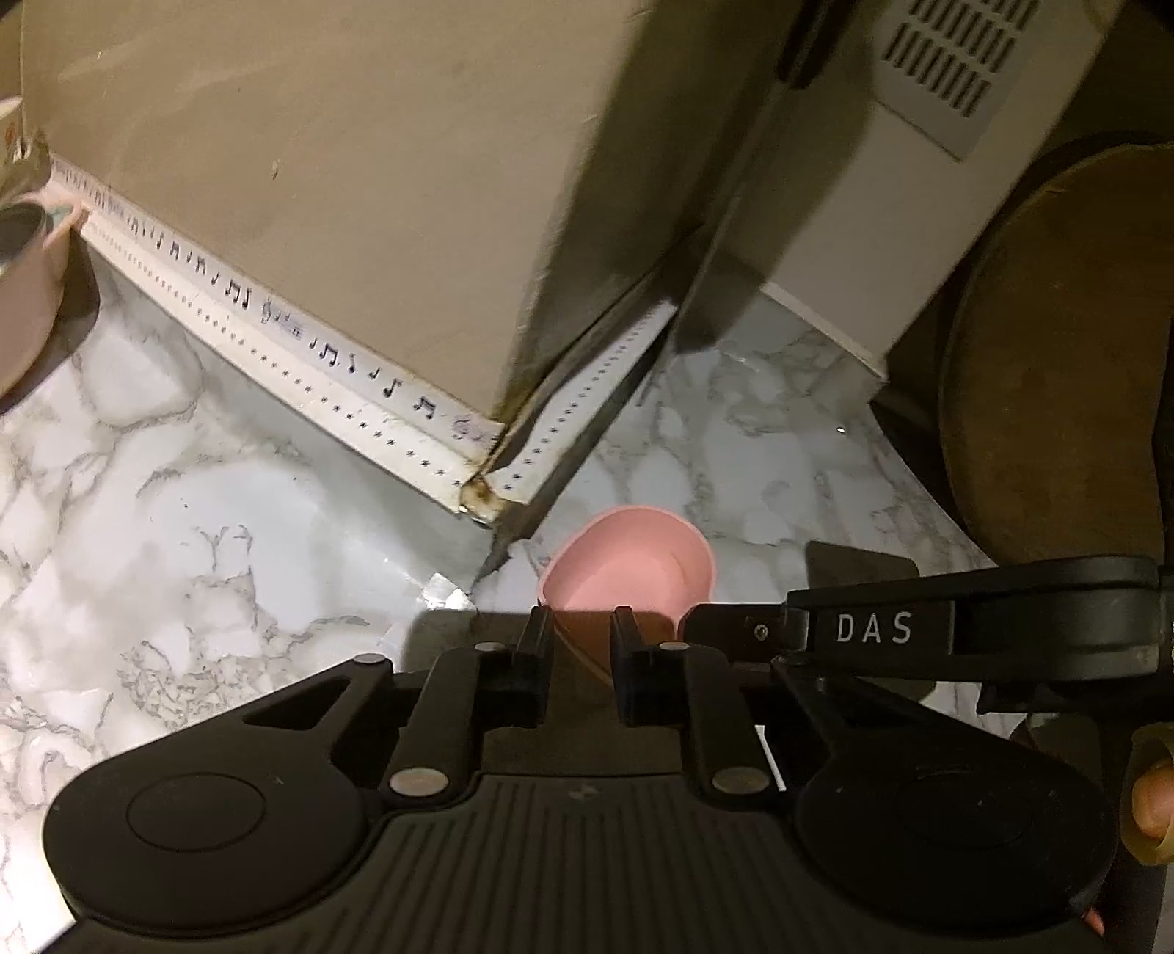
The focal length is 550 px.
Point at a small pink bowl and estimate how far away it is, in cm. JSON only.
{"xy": [642, 558], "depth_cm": 21.0}
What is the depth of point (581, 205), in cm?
11.2
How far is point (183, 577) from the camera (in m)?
0.170
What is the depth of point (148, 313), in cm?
19.3
